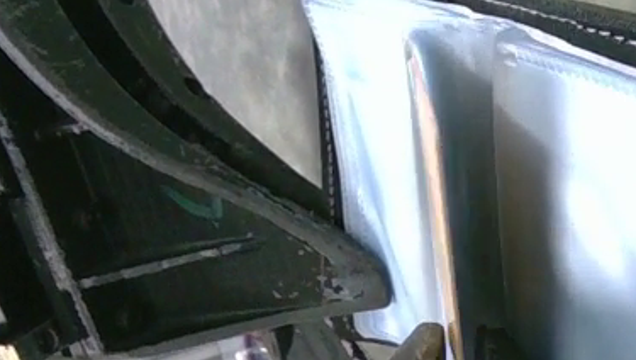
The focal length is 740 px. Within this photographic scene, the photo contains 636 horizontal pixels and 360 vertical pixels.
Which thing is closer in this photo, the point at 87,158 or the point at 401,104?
the point at 401,104

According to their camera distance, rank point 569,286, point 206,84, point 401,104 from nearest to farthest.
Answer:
point 569,286 → point 401,104 → point 206,84

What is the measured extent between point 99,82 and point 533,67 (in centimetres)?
13.0

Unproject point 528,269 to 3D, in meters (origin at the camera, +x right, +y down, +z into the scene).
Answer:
(0.036, 0.015, 0.123)

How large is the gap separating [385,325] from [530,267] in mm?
87

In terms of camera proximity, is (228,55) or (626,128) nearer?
(626,128)

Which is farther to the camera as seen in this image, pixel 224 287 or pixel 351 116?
pixel 224 287

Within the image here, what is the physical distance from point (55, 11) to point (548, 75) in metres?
0.144

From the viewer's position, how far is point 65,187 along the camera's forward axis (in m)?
0.210

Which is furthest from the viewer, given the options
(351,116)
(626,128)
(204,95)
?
(204,95)

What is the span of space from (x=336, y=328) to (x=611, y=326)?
0.696 ft

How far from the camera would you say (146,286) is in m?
0.215

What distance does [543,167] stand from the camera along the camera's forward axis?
0.111m

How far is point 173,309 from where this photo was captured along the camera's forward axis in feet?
0.706

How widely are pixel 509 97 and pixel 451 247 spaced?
0.094ft

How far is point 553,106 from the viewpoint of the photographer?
0.343ft

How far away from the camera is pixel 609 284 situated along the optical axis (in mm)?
101

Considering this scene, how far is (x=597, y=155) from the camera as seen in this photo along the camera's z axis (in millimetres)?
97

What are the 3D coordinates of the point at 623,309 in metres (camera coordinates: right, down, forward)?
(0.044, 0.018, 0.099)

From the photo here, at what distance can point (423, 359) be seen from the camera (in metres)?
0.124

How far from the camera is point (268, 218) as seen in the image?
0.650 feet

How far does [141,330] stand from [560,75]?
15.2cm

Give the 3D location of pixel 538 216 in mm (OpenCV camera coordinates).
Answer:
(36, 6, 116)
